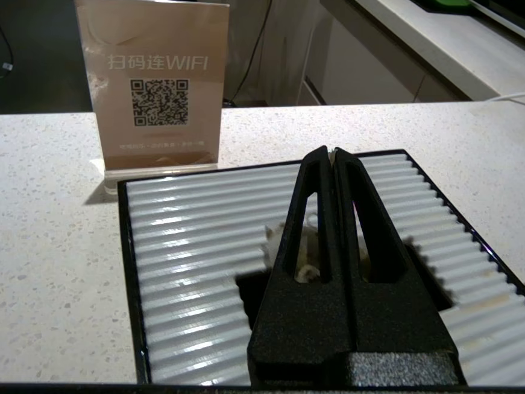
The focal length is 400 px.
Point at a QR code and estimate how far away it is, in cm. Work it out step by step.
Position in the image: (158, 94)
Edge pixels: (132, 102), (188, 102)
Size in the image = 188 - 132 = 56 px
True size ≈ 4.3 cm
Depth = focal length * true size / size in the image = 400 * 4.3 / 56 = 30.7 cm
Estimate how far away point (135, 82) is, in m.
0.301
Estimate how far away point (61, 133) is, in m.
0.382
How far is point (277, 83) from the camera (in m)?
1.735
